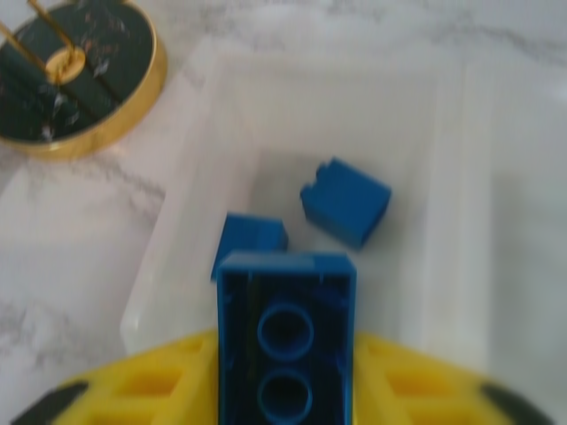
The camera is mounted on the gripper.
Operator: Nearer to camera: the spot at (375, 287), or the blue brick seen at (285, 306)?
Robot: the blue brick seen at (285, 306)
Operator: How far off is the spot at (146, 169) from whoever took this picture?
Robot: roughly 25.6cm
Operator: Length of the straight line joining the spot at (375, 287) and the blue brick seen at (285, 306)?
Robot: roughly 13.2cm
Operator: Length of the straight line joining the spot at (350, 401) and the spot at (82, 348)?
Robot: roughly 19.8cm
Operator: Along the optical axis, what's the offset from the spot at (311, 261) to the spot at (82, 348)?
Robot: roughly 12.8cm
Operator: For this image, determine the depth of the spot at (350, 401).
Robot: roughly 8.0cm
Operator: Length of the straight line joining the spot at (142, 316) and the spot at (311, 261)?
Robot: roughly 9.0cm
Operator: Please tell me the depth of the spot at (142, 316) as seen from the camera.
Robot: roughly 14.2cm
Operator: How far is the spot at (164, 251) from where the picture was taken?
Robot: roughly 14.8cm
